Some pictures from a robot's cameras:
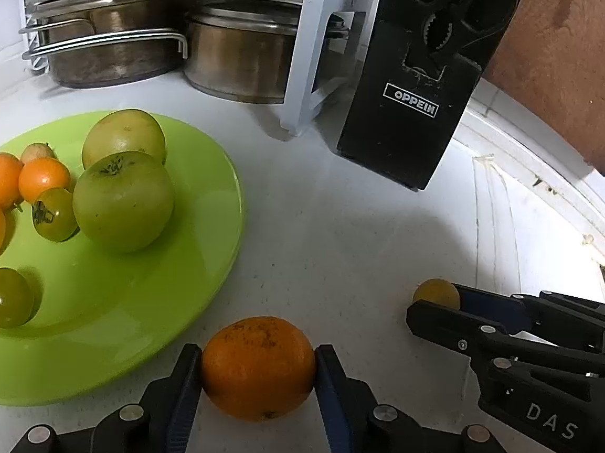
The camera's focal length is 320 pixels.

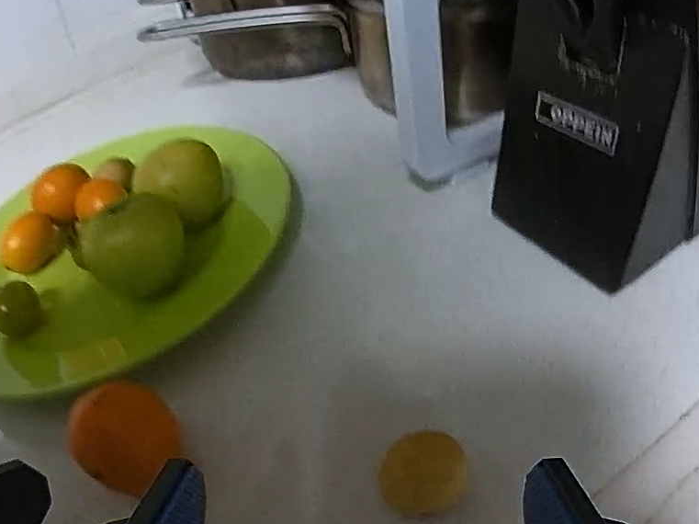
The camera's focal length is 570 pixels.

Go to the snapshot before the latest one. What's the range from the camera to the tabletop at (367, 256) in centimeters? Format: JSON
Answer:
{"value_cm": 18.6}
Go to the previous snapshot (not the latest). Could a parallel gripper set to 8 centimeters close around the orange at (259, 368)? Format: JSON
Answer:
{"value": true}
